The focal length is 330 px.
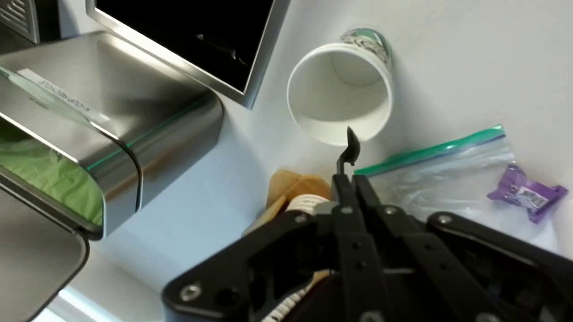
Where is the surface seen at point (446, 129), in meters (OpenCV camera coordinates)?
(0.179, -0.036, 0.373)

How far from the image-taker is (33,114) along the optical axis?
1.087 feet

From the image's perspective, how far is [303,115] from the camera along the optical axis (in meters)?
0.313

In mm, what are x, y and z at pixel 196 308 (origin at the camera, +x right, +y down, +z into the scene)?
(-23, 36, 80)

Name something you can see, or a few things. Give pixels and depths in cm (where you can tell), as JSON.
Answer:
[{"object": "metal bin", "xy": [152, 94], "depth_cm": 42.4}, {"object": "green seal", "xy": [438, 157], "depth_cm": 38.6}, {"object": "purple packet", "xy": [526, 192], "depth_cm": 35.1}, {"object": "cup", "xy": [313, 89], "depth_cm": 31.8}, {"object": "thin black spoon", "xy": [352, 148]}]

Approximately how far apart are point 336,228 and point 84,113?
34.9cm

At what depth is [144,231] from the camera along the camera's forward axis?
788mm

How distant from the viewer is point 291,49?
399 mm

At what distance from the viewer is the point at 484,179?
38.0 cm

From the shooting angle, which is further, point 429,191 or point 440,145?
point 429,191

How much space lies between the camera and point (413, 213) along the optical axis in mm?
432

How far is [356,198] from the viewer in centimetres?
14.5

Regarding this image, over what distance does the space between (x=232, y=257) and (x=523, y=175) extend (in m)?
0.372

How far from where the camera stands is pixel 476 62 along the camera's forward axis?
0.328 metres

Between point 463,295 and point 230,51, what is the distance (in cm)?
42.0

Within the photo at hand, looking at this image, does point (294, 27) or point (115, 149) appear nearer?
point (115, 149)

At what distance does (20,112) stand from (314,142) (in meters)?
0.329
